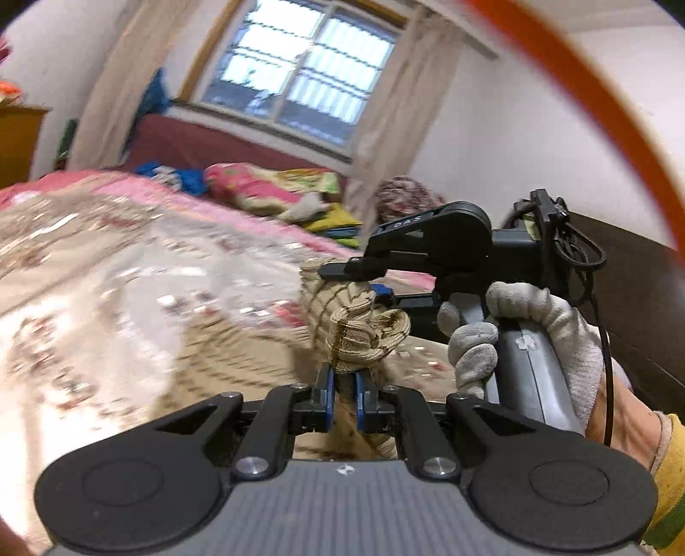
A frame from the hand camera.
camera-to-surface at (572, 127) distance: 1270mm
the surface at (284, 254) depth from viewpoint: 813mm
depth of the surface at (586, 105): 1183mm
